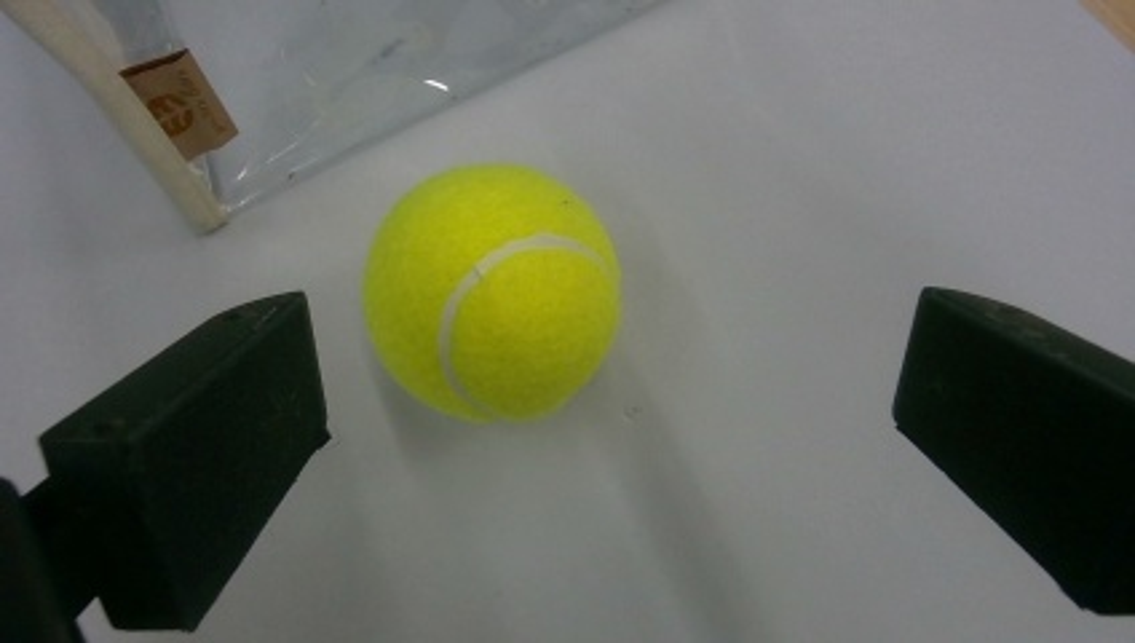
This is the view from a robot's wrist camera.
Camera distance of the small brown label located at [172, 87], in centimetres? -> Estimated at 15.6 cm.
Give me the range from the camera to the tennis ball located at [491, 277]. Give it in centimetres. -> I'd estimate 12.4 cm.
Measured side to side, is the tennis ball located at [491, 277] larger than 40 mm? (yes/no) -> Yes.
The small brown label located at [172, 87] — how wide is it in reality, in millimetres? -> About 17 mm across.
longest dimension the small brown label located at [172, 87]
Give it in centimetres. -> That's around 2.8 cm.
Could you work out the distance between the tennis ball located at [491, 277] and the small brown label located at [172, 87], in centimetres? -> approx 11.0 cm
